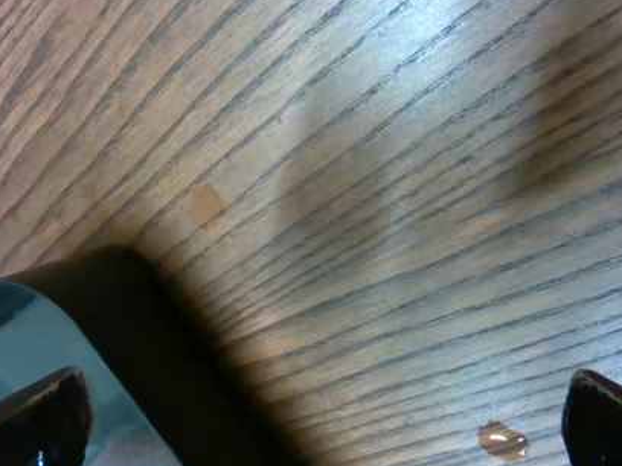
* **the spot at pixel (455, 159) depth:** 13.2 centimeters
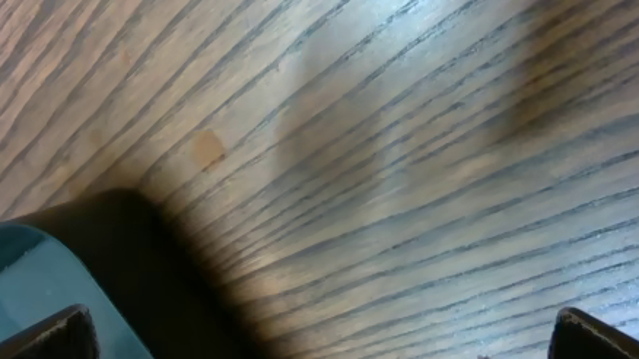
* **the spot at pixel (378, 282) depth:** 16.2 centimeters
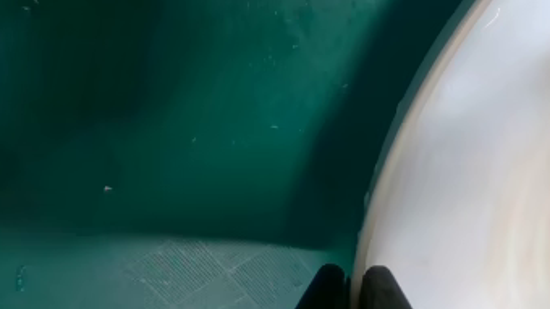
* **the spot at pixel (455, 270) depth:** 11.1 centimeters
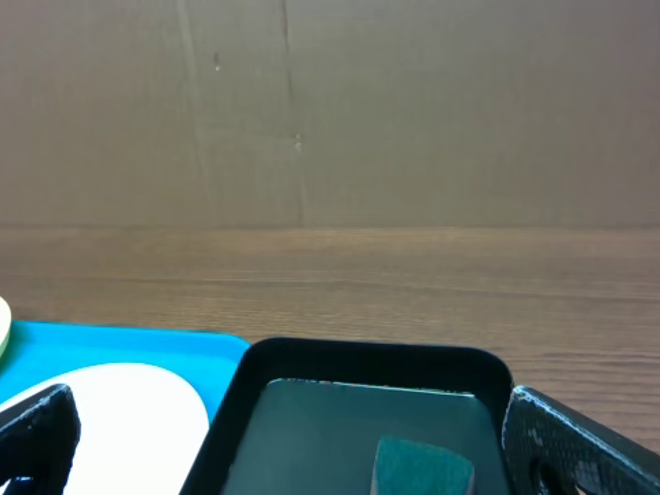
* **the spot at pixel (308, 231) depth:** 63.9 centimeters
